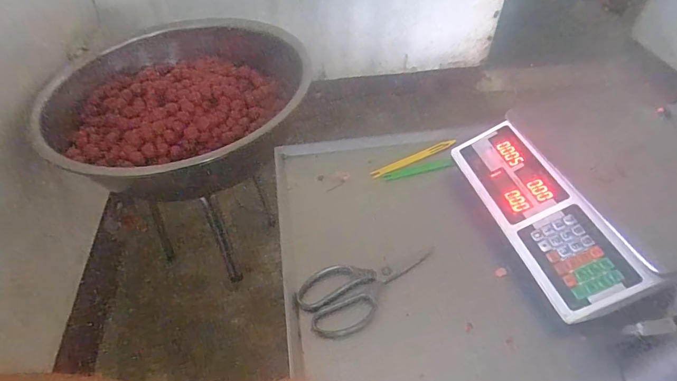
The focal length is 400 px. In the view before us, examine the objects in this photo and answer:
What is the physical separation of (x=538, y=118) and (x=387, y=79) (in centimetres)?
81.6

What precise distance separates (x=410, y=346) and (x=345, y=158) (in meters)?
0.328

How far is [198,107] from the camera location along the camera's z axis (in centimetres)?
104.2

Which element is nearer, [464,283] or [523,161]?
[464,283]

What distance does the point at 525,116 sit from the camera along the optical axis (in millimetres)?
2158

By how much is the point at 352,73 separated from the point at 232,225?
1043mm

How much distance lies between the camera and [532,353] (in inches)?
19.96

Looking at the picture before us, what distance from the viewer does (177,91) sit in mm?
1077

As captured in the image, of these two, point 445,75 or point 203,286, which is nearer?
point 203,286

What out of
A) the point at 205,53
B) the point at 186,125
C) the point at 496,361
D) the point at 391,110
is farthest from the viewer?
the point at 391,110

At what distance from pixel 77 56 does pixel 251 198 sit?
0.713 metres

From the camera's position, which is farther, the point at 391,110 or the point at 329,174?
the point at 391,110

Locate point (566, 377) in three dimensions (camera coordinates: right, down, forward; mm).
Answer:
(278, 228, 493)

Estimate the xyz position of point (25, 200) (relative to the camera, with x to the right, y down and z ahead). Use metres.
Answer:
(-0.787, 0.026, 1.017)

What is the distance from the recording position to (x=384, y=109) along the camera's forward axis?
2115mm

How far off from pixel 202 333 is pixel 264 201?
19.81 inches

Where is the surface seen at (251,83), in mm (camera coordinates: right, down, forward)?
(-258, -319, 1200)

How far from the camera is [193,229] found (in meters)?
1.428

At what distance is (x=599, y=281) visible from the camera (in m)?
0.493

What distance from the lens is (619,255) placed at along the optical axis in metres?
0.496

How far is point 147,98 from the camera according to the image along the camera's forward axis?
108.9 centimetres

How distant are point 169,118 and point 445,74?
63.67 inches

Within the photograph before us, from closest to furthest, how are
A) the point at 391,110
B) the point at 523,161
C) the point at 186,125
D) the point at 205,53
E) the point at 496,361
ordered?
the point at 496,361 < the point at 523,161 < the point at 186,125 < the point at 205,53 < the point at 391,110
